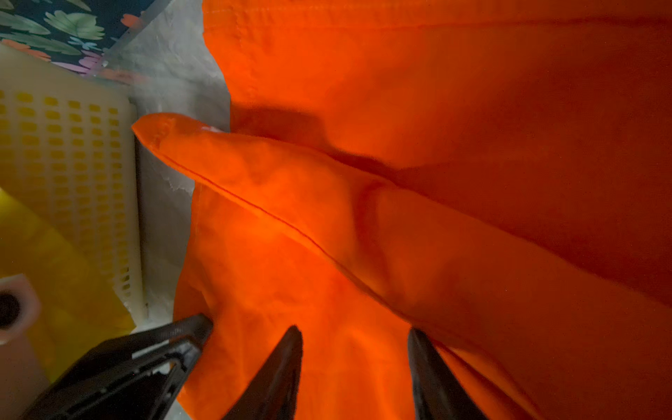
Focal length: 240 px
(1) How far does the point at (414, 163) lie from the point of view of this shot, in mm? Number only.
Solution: 97
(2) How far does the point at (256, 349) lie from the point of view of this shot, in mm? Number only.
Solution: 164
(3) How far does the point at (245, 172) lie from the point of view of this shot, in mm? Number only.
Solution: 116
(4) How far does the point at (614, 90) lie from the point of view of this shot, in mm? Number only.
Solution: 65
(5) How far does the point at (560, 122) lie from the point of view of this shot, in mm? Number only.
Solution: 72
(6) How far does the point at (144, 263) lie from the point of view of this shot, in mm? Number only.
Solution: 291
